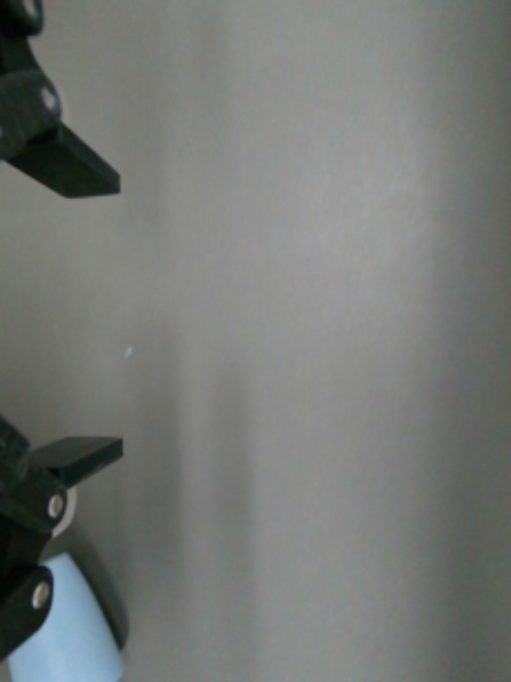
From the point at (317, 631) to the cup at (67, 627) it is 0.205 m.
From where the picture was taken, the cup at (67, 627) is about 0.325 m away.
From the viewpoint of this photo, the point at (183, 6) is 0.388 m away.
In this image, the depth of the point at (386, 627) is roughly 0.339 m.
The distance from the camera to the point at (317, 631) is 0.347 m.
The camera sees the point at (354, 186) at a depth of 0.357 m.
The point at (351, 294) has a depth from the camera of 0.354 m.
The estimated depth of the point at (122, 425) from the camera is 0.380 m.
